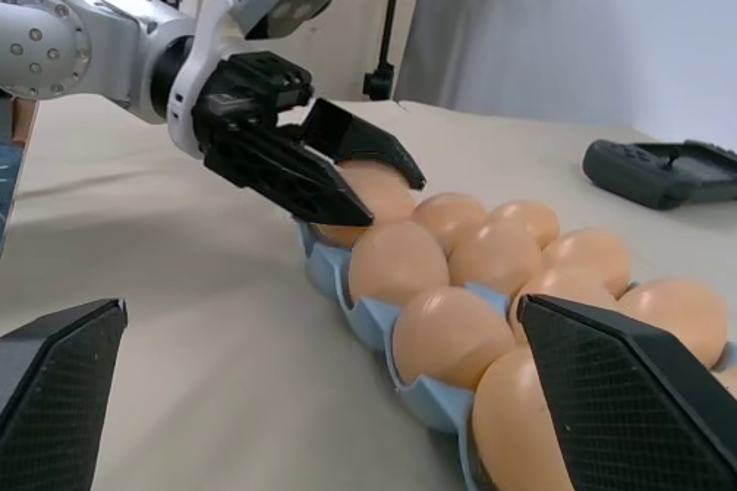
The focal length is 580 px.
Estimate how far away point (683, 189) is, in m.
0.511
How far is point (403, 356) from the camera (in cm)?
19.6
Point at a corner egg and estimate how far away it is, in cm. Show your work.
Position in the image: (449, 333)
Edges: (393, 332), (513, 341)
Apparent size = sqrt((513 - 393)^2 + (341 - 332)^2) = 120 px
True size: about 3.9 cm
Distance from the camera = focal length * true size / apparent size = 580 * 3.9 / 120 = 18.9 cm
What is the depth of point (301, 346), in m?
0.247
